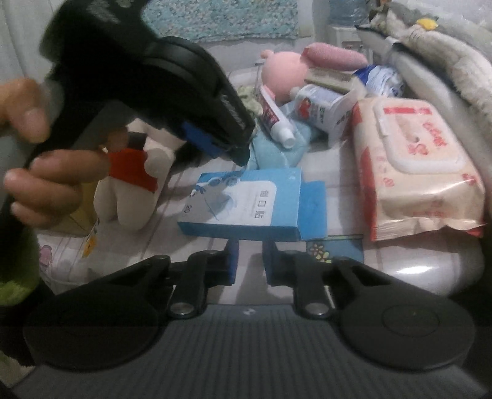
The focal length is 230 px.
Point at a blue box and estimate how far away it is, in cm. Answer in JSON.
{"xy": [263, 204], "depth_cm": 20.5}
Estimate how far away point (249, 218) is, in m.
0.198
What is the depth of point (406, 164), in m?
0.157
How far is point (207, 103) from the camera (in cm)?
10.1
